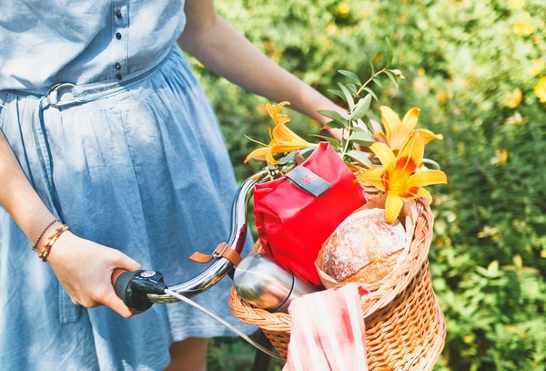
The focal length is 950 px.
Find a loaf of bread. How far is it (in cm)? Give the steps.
Pixel: (362, 248)
Edges: (323, 271), (401, 224)
Size in pixels = √((401 − 323)² + (271 − 224)²) = 91 px
Real size ≈ 13.2 cm
Depth = focal length × real size / size in pixels = 950 × 13.2 / 91 = 137.8 cm
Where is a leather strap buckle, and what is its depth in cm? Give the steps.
Pixel: (218, 254)
Edges: (189, 257), (240, 255)
Size in pixels = √((240 − 189)² + (257 − 255)²) = 51 px
Real size ≈ 7.8 cm
Depth = focal length × real size / size in pixels = 950 × 7.8 / 51 = 145.3 cm
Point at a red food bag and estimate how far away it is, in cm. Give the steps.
Pixel: (305, 210)
Edges: (276, 259), (338, 155)
Size in pixels = √((338 − 276)² + (259 − 155)²) = 121 px
Real size ≈ 18.1 cm
Depth = focal length × real size / size in pixels = 950 × 18.1 / 121 = 142.1 cm
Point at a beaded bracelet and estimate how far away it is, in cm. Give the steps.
Pixel: (52, 242)
Edges: (40, 258), (65, 224)
Size in pixels = √((65 − 40)² + (258 − 224)²) = 42 px
Real size ≈ 6.6 cm
Depth = focal length × real size / size in pixels = 950 × 6.6 / 42 = 149.3 cm
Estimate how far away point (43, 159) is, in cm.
165.6
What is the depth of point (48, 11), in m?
1.58
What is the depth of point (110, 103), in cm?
168.3
